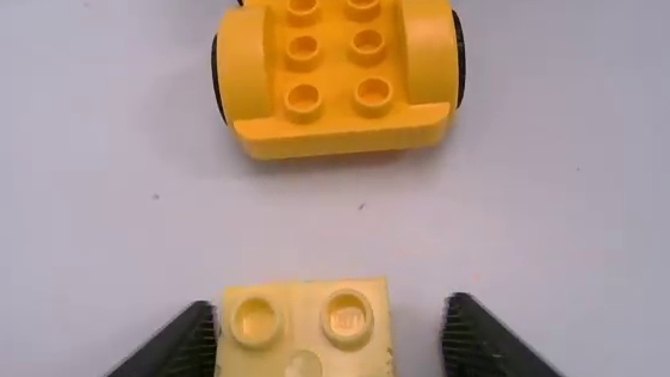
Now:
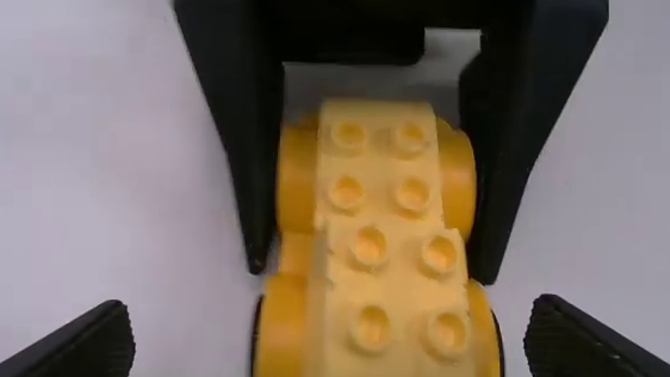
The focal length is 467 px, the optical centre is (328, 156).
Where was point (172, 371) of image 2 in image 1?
[141, 132]
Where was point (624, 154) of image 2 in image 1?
out of view
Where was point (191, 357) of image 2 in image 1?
[159, 119]
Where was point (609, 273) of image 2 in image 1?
[583, 13]
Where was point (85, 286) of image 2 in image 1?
[56, 79]
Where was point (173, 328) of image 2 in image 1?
[141, 100]
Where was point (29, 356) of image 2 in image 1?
on the gripper
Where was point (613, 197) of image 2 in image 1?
out of view
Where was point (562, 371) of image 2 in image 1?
on the gripper
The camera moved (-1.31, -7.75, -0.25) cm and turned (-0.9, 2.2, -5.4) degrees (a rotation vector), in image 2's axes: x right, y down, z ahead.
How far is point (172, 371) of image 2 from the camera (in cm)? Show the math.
Match in image 1: (141, 132)
Lens distortion: small
Corrected for the turn = (141, 132) rotated by (0.9, -2.2, 5.4) degrees = (123, 106)
Shift in y = 106 - 371 = -265 px
Pixels from centre = 106 - 156 = -50 px
Depth = (focal length * move down - pixels from centre * move ahead) / shift = (467 * (-7.75) - (-50) * (-0.25)) / (-265) = (-3619.25 - 12.5) / (-265) = -3631.75 / (-265) = 13.7 cm
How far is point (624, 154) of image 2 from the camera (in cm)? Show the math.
Match in image 1: out of view, so can't triangulate
Depth by eye ≈ 17.3 cm
